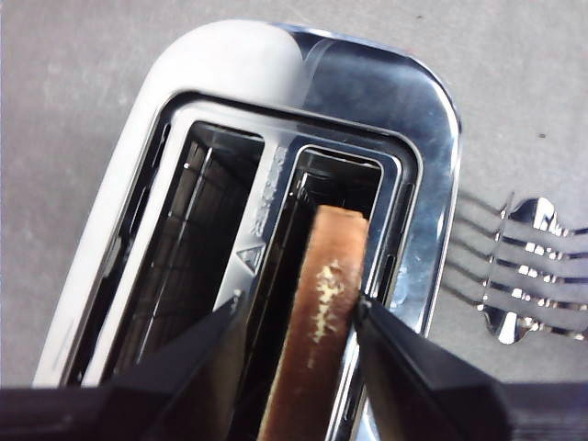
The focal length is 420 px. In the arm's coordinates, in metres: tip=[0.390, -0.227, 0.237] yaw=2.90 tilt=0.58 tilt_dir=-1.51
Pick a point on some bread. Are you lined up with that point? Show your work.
Bread: pixel (322, 304)
Where the gripper would land: (300, 305)
Gap right in the image ≈ 0.008 m
Gap up in the image ≈ 0.000 m
Image right, in the arm's axes = (cos(yaw), sin(yaw)) = (cos(2.90), sin(2.90)) = (-0.971, 0.239)
Image up, in the arm's axes = (-sin(yaw), cos(yaw)) = (-0.239, -0.971)
Move = gap right · image right + gap up · image up = 0.008 · (-0.971, 0.239) + 0.000 · (-0.239, -0.971) = (-0.008, 0.002) m
Target = tip + move = (0.390, -0.227) + (-0.008, 0.002) = (0.382, -0.225) m
Distance to move = √((-0.008)² + 0.002²) = 0.008 m
Lined up (within 0.02 m)? 0.008 < 0.02, so yes
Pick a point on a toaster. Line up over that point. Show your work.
Toaster: pixel (267, 64)
Where the gripper would land: (300, 305)
Gap right in the image ≈ -0.023 m
Gap up in the image ≈ 0.109 m
Image right, in the arm's axes = (cos(yaw), sin(yaw)) = (cos(2.90), sin(2.90)) = (-0.971, 0.239)
Image up, in the arm's axes = (-sin(yaw), cos(yaw)) = (-0.239, -0.971)
Move = gap right · image right + gap up · image up = -0.023 · (-0.971, 0.239) + 0.109 · (-0.239, -0.971) = (-0.004, -0.111) m
Target = tip + move = (0.390, -0.227) + (-0.004, -0.111) = (0.386, -0.338) m
Distance to move = √((-0.004)² + (-0.111)²) = 0.111 m
Lined up already (within 0.02 m)? 0.111 ≥ 0.02, so no
